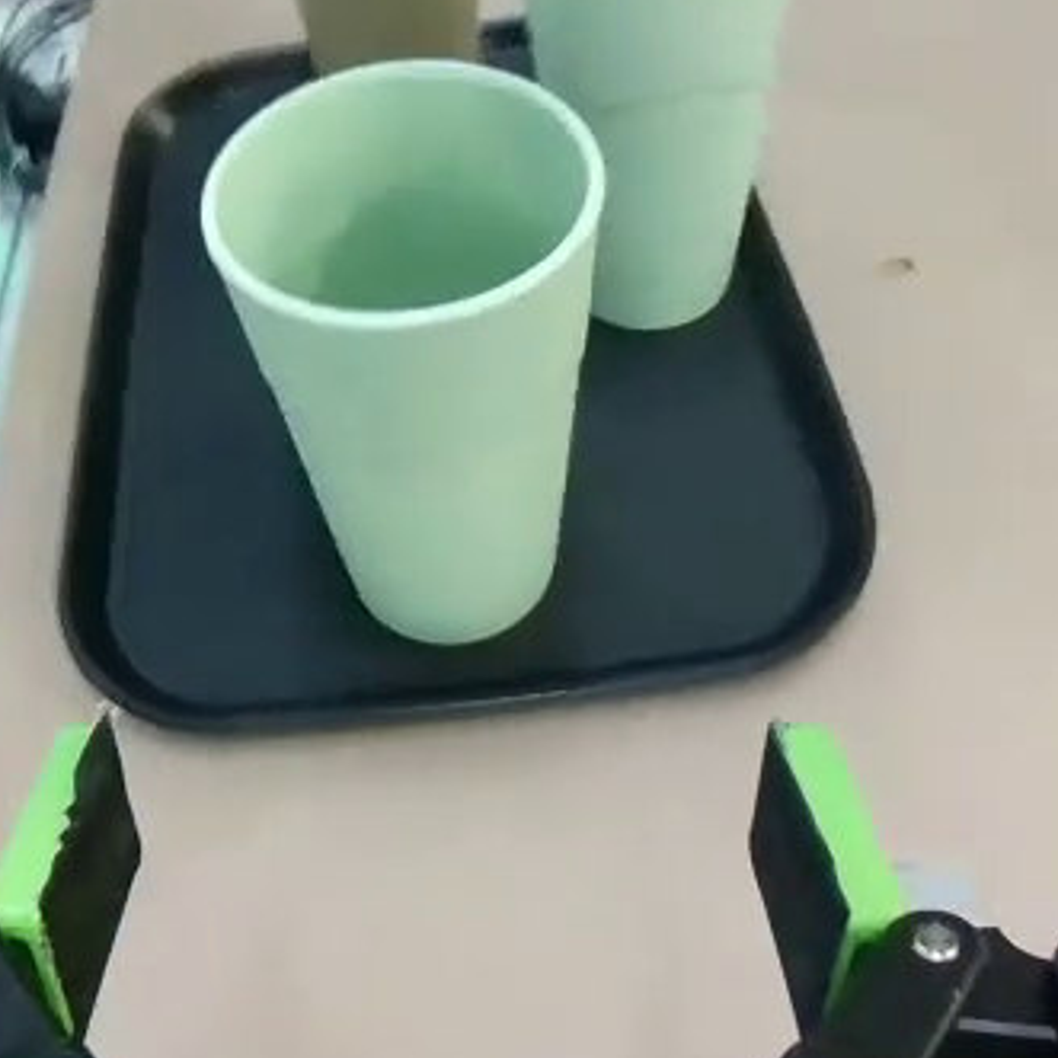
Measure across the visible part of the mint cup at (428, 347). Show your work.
Physical size ≈ 7.4 cm
Endpoints: (284, 410), (589, 278)
Size in the image = sqrt((589 - 284)^2 + (410 - 278)^2) = 332 px
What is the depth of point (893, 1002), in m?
0.082
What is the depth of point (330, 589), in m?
0.363
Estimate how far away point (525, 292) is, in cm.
22.2
